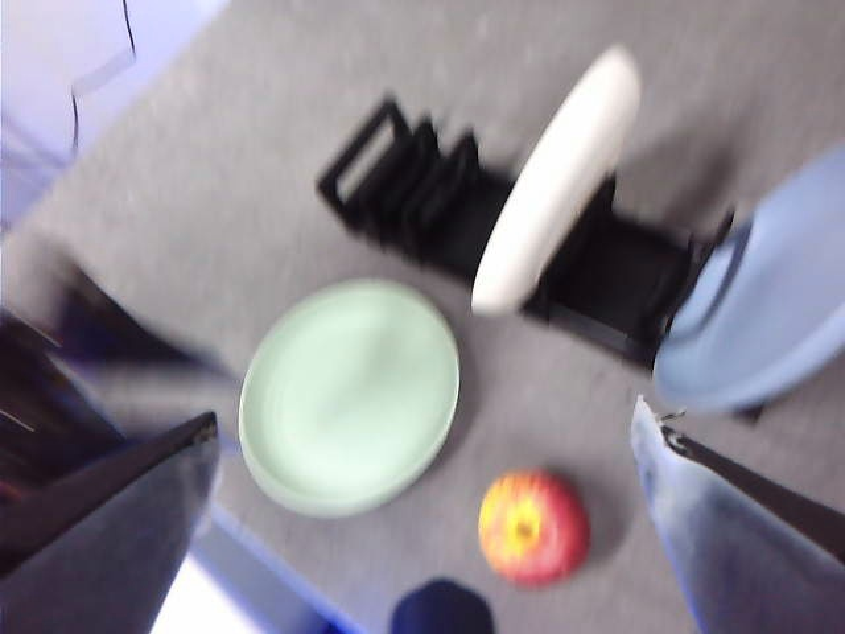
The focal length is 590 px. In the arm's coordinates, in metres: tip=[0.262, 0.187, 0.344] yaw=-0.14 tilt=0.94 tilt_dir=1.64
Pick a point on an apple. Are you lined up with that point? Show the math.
Apple: at (532, 527)
Going straight down, the gripper lands at: (557, 596)
Gap right in the picture: about -0.007 m
Gap up in the picture: about 0.032 m
Picture right, in the arm's axes = (cos(yaw), sin(yaw)) = (cos(-0.14), sin(-0.14)) = (0.990, -0.140)
Picture up, in the arm's axes = (-sin(yaw), cos(yaw)) = (0.140, 0.990)
Move = gap right * picture right + gap up * picture up = -0.007 * (0.990, -0.140) + 0.032 * (0.140, 0.990) = (-0.002, 0.033) m
Target = tip + move = (0.262, 0.187) + (-0.002, 0.033) = (0.260, 0.220) m
Distance to move = sqrt((-0.002)^2 + 0.033^2) = 0.033 m
Lined up (within 0.02 m)? 0.033 >= 0.02, so no
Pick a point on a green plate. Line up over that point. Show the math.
Green plate: at (350, 395)
Going straight down, the gripper lands at: (557, 596)
Gap right in the picture: about -0.161 m
Gap up in the picture: about 0.159 m
Picture right, in the arm's axes = (cos(yaw), sin(yaw)) = (cos(-0.14), sin(-0.14)) = (0.990, -0.140)
Picture up, in the arm's axes = (-sin(yaw), cos(yaw)) = (0.140, 0.990)
Move = gap right * picture right + gap up * picture up = -0.161 * (0.990, -0.140) + 0.159 * (0.140, 0.990) = (-0.137, 0.180) m
Target = tip + move = (0.262, 0.187) + (-0.137, 0.180) = (0.125, 0.367) m
Distance to move = sqrt((-0.137)^2 + 0.180^2) = 0.226 m
Lined up to begin with (within 0.02 m)? 0.226 >= 0.02, so no
